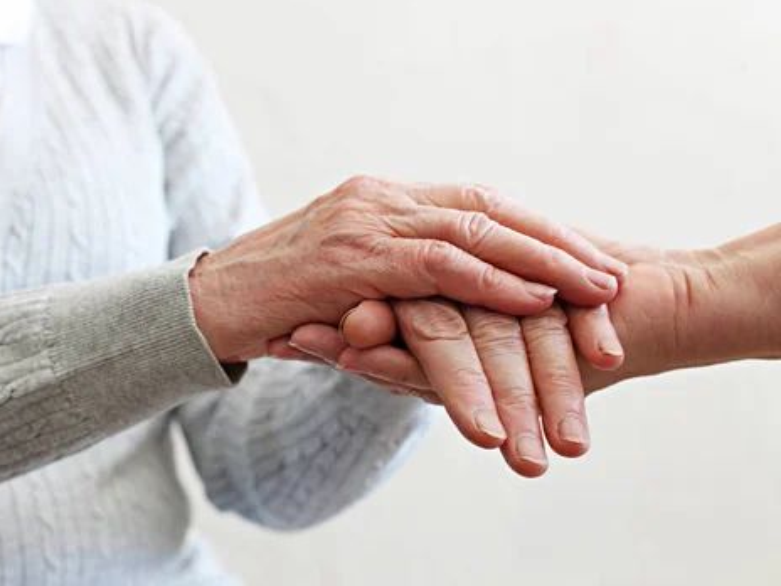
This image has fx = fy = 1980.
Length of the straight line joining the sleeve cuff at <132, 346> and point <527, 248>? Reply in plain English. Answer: Around 16.4 cm, point to point.
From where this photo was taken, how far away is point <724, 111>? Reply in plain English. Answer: Around 118.0 cm.
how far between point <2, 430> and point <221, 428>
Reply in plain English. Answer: Close to 20.6 cm.
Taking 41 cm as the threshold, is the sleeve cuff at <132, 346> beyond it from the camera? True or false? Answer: True.
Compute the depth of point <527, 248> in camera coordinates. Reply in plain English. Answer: 78.7 cm, roughly.
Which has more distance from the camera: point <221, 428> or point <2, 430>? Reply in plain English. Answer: Point <221, 428>.
